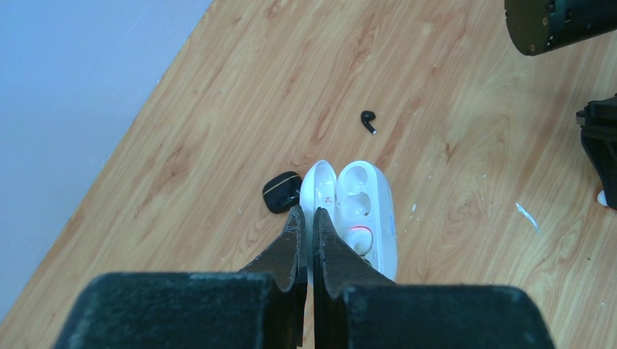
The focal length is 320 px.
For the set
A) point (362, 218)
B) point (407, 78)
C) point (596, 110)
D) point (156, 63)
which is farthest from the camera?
point (156, 63)

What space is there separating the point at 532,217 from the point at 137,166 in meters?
0.543

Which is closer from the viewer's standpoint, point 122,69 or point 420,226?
point 420,226

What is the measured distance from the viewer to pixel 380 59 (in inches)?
16.54

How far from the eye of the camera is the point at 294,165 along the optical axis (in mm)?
411

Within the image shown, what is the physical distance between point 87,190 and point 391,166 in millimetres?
506

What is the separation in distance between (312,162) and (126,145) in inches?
13.72

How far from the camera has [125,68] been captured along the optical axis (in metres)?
0.513

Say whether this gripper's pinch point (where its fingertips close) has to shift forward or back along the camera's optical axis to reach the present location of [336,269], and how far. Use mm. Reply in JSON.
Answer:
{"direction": "back", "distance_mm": 69}

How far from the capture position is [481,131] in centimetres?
34.5

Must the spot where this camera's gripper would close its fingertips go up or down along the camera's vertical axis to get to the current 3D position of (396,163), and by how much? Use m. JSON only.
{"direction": "up", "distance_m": 0.033}

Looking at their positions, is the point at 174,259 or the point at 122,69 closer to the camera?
the point at 174,259

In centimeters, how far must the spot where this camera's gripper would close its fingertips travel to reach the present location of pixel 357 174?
3.3

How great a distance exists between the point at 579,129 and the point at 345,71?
272 millimetres

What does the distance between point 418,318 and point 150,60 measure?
24.64 inches

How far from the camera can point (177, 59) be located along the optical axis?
0.567 metres

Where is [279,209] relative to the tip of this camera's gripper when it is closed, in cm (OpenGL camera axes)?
(-4.0, -2.0, -22.8)

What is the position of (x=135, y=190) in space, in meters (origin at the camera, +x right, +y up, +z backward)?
(-0.282, -0.021, -0.494)

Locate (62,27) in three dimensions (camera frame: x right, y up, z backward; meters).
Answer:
(-0.346, 0.206, -0.428)

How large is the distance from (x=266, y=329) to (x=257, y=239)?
37.0cm

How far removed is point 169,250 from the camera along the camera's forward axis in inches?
17.07

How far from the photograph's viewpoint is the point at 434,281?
1.025 ft

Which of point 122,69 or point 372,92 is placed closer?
point 372,92

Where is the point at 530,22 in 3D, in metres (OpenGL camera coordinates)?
(0.131, 0.094, -0.189)

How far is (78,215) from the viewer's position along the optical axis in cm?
52.1

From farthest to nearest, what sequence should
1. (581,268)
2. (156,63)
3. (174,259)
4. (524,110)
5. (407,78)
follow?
1. (156,63)
2. (174,259)
3. (407,78)
4. (524,110)
5. (581,268)

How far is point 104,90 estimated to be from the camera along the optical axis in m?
0.499
